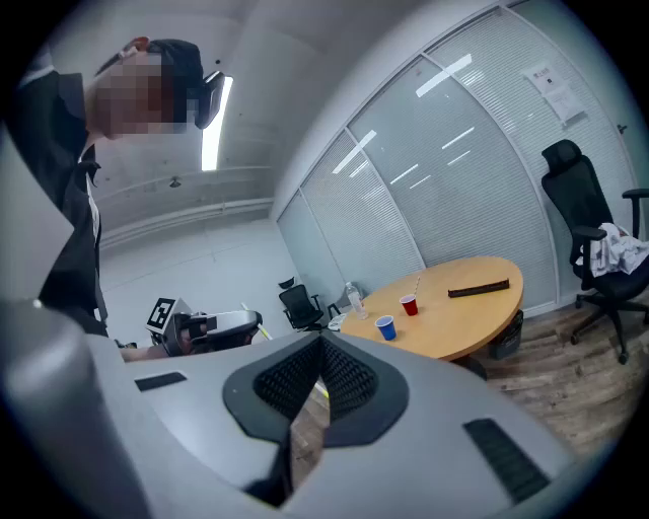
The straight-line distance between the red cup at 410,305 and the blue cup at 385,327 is 0.18m.
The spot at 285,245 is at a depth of 3.17m.
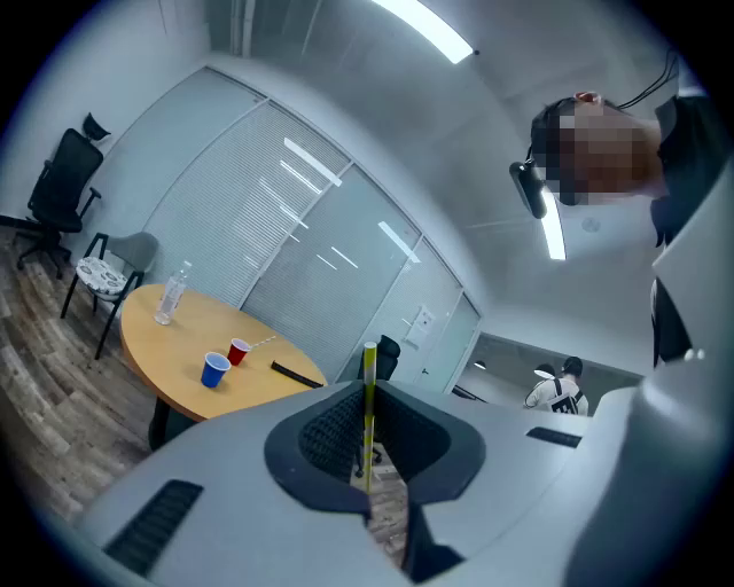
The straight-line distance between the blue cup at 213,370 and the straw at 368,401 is 0.48m.
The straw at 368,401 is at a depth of 0.10m.
